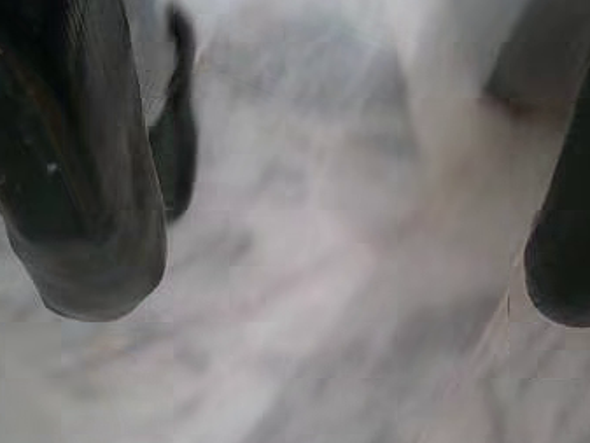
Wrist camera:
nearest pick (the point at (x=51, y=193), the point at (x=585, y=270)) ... the point at (x=51, y=193)
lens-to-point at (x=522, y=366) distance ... 26 inches
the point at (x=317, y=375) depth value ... 25 inches
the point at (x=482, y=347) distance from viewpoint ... 26 inches
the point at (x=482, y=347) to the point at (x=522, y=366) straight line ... 2 inches
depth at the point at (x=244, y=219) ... 25 inches
